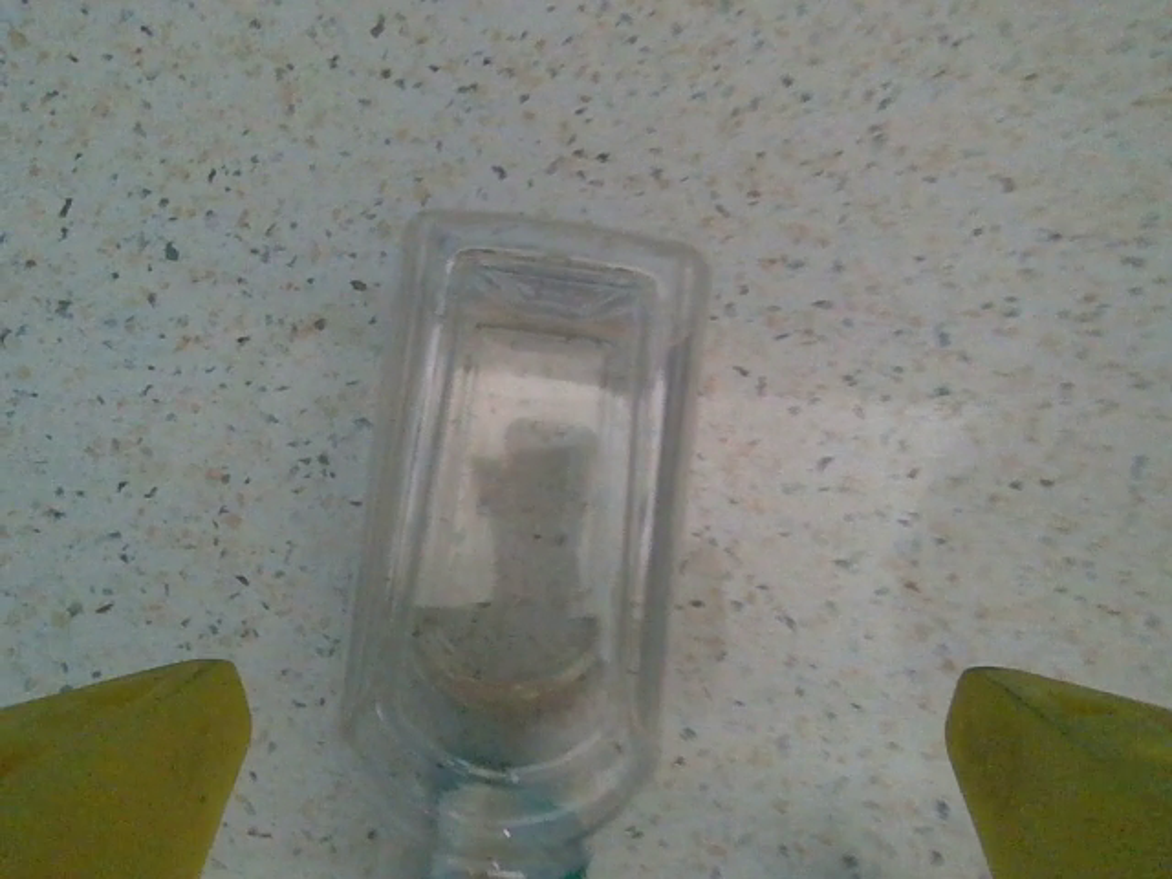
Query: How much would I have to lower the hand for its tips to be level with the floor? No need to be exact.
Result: 79 millimetres.
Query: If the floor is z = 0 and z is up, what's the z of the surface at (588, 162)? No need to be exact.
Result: 0 millimetres.
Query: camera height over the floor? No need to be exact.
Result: 173 millimetres.
